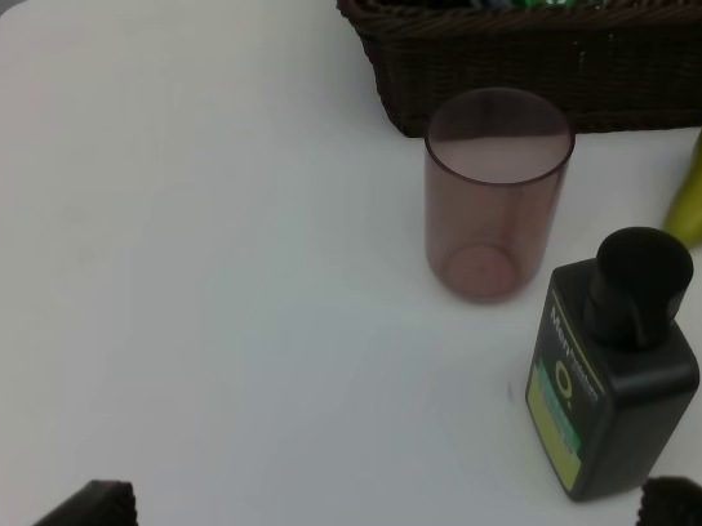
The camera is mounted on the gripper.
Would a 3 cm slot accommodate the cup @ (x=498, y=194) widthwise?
nope

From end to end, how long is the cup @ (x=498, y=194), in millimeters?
Somewhere around 105 mm.

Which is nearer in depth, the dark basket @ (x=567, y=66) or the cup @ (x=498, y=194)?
The cup is the nearer one.

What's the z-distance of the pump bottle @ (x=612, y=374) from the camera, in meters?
About 0.269 m.

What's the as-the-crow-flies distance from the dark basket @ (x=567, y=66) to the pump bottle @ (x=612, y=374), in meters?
Roughly 0.223 m.

